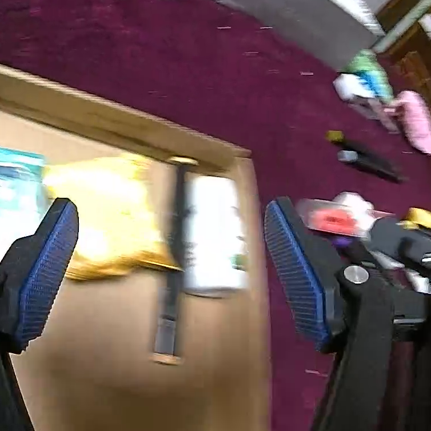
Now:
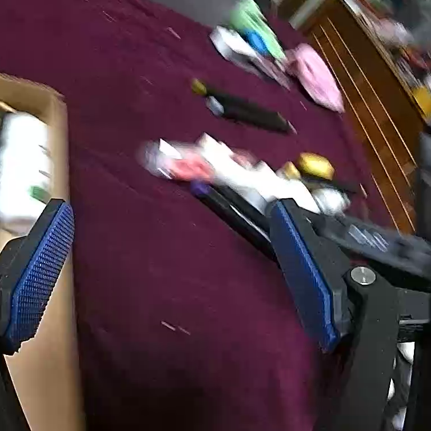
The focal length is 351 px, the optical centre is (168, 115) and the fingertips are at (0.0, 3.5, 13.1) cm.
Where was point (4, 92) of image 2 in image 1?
[187, 146]
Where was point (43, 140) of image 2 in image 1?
[234, 200]
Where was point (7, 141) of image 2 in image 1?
[194, 201]
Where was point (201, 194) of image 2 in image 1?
[342, 247]
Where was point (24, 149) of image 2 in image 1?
[216, 211]
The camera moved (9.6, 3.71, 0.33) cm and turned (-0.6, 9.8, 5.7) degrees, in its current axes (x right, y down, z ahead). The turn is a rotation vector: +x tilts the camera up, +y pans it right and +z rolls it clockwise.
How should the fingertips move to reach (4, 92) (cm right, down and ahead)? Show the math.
Same point in image 1: (187, 146)
Lens distortion: too large to triangulate
Depth by eye ≈ 24.3 cm
Right of the camera ≈ -12.3 cm
Down from the camera ≈ -1.7 cm
From the fingertips = (right, down, depth) - fingertips = (-12.3, -1.7, 24.3) - (0.0, 3.5, 13.1) = (-12.3, -5.2, 11.2) cm
Is that point where the fingertips would close? no
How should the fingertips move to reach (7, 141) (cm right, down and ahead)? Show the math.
Same point in image 1: (194, 201)
Lens distortion: too large to triangulate
Depth by eye ≈ 22.6 cm
Right of the camera ≈ -11.2 cm
Down from the camera ≈ 1.8 cm
From the fingertips = (right, down, depth) - fingertips = (-11.2, 1.8, 22.6) - (0.0, 3.5, 13.1) = (-11.2, -1.7, 9.5) cm
Is that point where the fingertips would close? no
